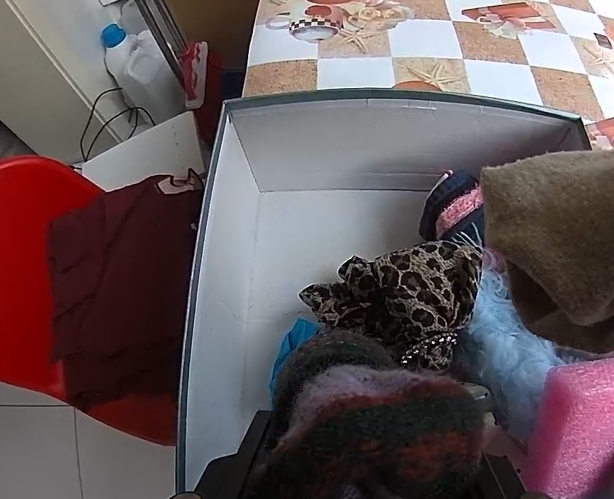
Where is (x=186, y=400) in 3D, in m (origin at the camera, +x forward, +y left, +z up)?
(0.165, 0.052, -0.062)

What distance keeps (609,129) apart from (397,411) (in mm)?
373

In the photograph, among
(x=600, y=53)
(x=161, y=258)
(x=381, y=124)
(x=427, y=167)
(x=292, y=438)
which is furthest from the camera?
(x=161, y=258)

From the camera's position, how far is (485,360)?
18.7cm

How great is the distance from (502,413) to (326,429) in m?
0.138

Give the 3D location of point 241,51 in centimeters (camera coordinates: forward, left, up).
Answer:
(98.0, 17.4, 50.3)

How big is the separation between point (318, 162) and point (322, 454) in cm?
22.5

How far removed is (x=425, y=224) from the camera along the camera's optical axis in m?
0.247

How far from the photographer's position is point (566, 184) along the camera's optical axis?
0.254 feet

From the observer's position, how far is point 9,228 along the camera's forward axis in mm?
478

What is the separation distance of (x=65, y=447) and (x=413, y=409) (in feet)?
3.393

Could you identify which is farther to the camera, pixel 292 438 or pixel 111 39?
pixel 111 39

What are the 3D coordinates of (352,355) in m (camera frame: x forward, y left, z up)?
(0.102, -0.011, -0.026)

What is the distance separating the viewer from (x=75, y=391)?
1.743ft

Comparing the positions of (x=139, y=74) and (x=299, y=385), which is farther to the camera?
(x=139, y=74)

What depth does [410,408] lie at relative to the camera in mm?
75

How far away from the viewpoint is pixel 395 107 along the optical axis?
0.725 feet

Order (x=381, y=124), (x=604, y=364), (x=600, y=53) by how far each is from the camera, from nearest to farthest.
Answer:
1. (x=604, y=364)
2. (x=381, y=124)
3. (x=600, y=53)

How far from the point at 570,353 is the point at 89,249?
1.943ft

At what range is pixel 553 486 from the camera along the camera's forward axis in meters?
0.135

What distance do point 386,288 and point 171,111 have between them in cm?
93.9

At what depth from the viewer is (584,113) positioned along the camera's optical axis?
1.024ft
